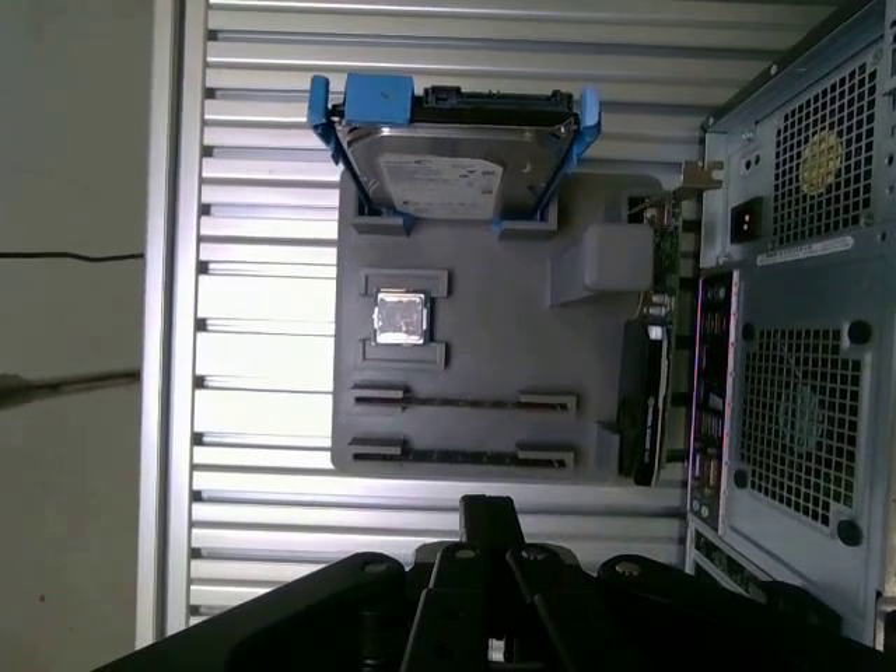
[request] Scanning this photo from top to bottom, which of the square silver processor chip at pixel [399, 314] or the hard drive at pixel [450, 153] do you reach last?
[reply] The square silver processor chip
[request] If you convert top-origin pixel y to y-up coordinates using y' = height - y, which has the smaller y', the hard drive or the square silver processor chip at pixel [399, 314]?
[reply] The square silver processor chip
